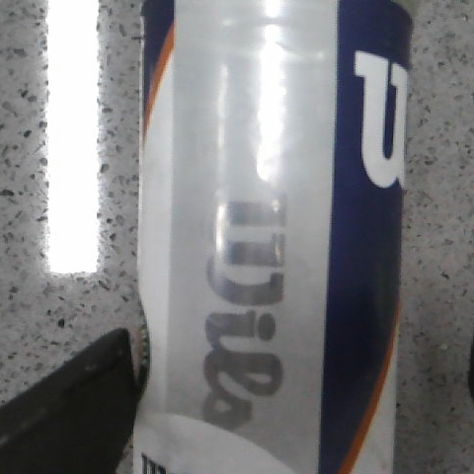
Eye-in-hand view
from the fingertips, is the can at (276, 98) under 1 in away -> No.
